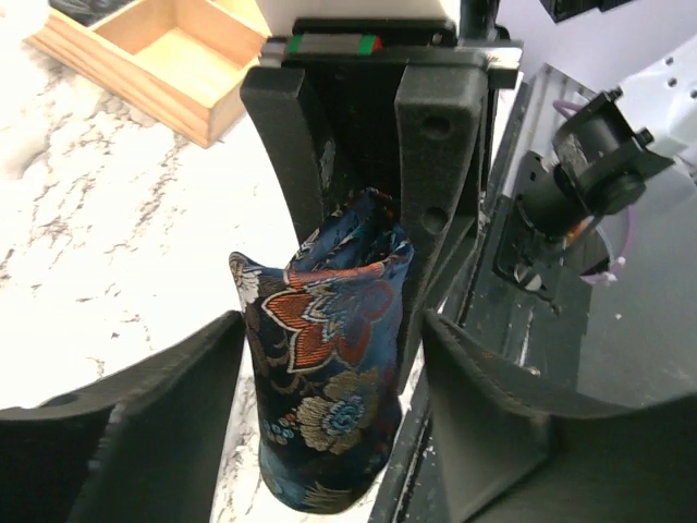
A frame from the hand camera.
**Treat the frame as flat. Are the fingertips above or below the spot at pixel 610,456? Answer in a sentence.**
In the frame, the fingertips are above the spot at pixel 610,456.

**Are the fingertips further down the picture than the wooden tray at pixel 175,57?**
Yes.

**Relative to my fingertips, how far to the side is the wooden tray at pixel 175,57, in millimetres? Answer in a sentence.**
The side offset from the fingertips to the wooden tray at pixel 175,57 works out to 164 mm left.

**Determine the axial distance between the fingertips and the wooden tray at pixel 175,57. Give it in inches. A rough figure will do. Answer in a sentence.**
Only counting the approach direction, the wooden tray at pixel 175,57 is forward of the fingertip plane by 13 in.

